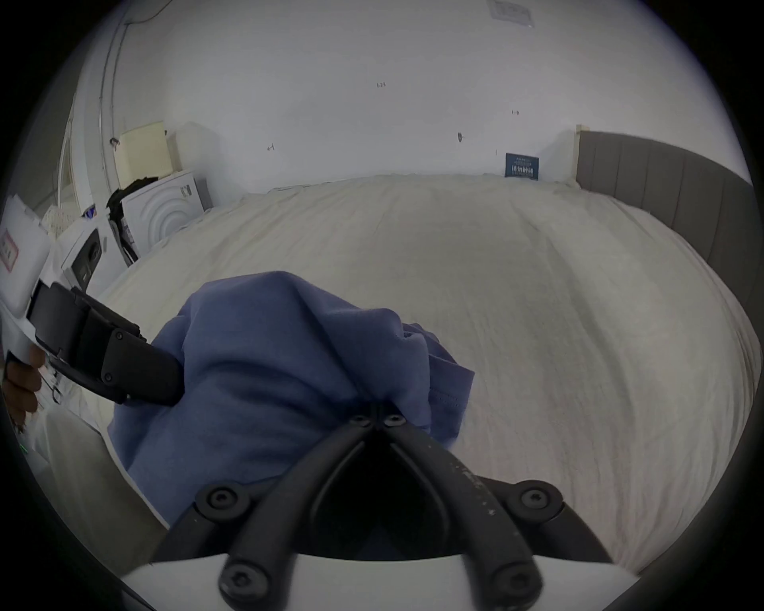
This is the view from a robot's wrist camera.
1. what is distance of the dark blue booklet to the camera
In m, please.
Around 0.814 meters.
